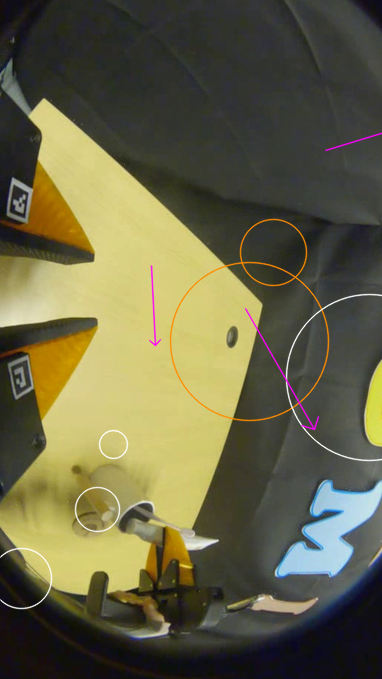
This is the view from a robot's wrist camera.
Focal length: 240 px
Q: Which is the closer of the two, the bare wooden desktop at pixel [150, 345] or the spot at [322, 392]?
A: The bare wooden desktop at pixel [150, 345].
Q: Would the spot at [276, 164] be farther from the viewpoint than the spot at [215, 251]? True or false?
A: False.
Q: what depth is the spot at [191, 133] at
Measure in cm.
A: 53.7 centimetres.
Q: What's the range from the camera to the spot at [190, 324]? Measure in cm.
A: 50.7 centimetres.
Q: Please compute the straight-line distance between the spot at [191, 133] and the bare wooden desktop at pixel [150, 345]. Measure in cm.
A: 66.0 centimetres.
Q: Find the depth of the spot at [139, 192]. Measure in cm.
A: 32.4 centimetres.
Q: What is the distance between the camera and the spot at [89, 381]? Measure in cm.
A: 32.7 centimetres.
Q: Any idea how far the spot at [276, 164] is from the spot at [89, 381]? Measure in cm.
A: 81.3 centimetres.
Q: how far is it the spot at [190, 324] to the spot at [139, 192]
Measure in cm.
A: 28.9 centimetres.
